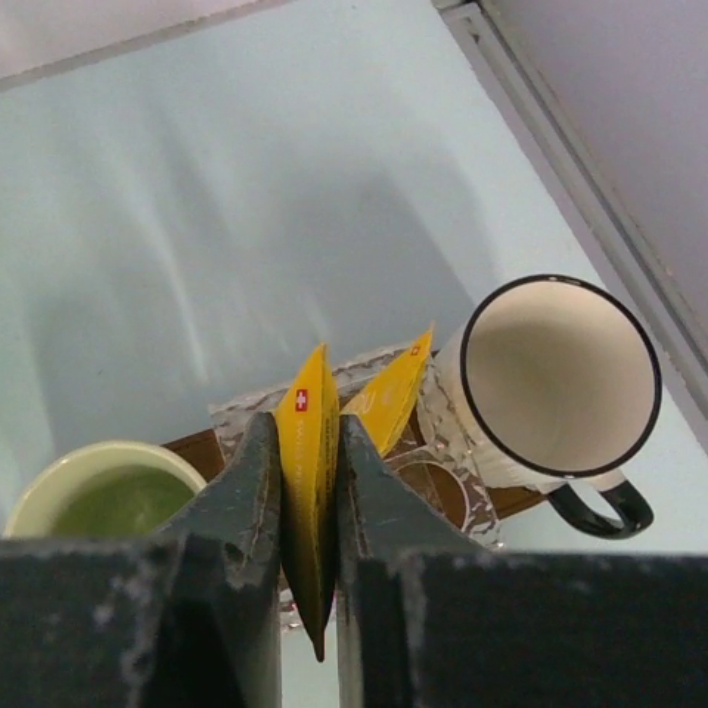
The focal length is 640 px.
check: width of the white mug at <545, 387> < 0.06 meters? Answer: No.
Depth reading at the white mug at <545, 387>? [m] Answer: 0.302 meters.
